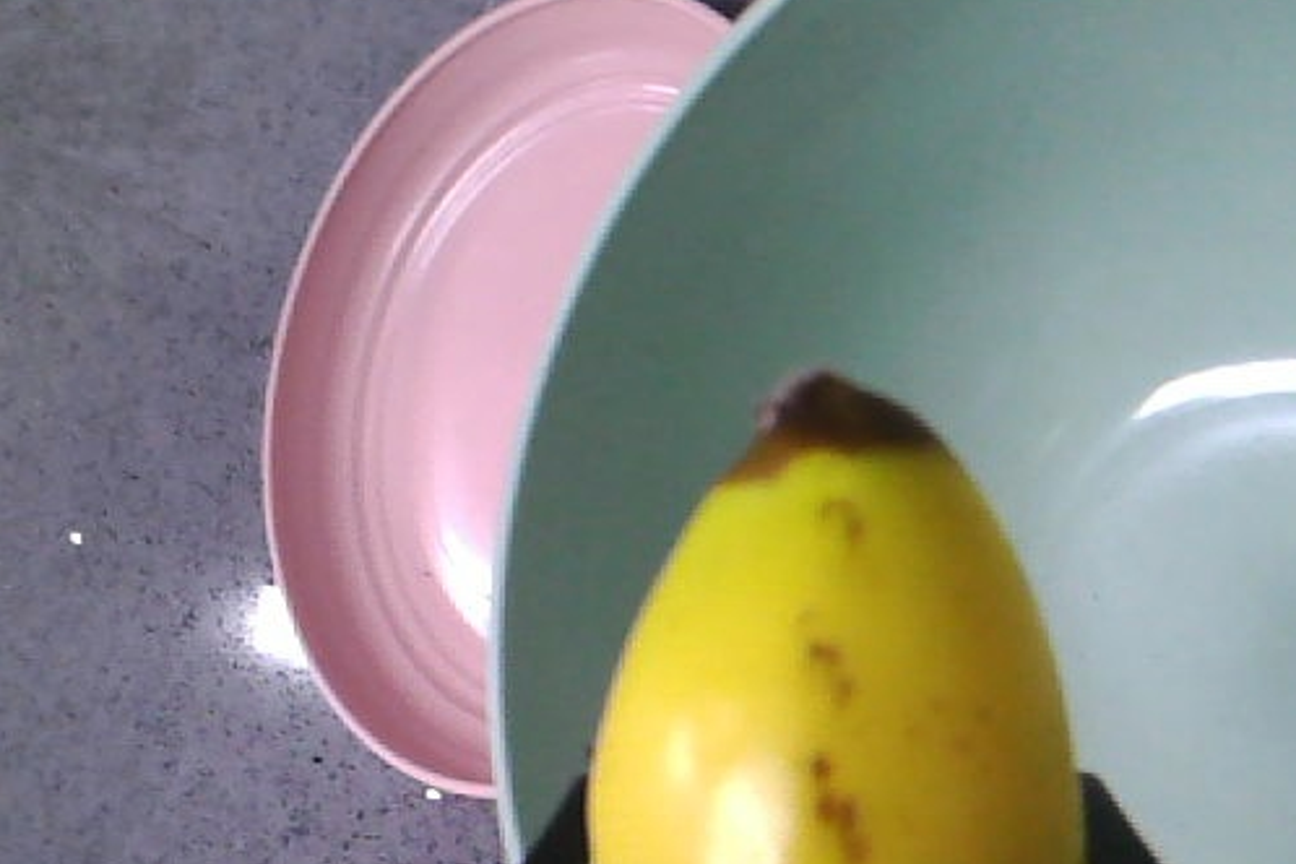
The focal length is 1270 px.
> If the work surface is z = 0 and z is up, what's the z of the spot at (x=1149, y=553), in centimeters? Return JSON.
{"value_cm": 0.0}
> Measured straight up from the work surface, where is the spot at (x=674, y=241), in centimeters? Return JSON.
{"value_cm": 8.8}
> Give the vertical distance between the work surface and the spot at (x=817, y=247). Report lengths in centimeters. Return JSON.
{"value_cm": 6.8}
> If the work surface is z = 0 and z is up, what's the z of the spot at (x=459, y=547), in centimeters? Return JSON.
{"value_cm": 0.0}
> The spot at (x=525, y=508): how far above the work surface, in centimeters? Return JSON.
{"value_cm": 9.3}
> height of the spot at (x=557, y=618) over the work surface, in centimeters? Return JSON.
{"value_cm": 8.5}
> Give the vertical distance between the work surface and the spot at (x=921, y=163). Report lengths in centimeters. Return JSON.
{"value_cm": 6.6}
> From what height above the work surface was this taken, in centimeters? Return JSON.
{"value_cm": 23.5}
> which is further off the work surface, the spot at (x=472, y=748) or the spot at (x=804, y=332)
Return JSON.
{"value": "spot at (x=804, y=332)"}
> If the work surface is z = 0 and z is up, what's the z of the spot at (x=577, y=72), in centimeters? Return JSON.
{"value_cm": 1.5}
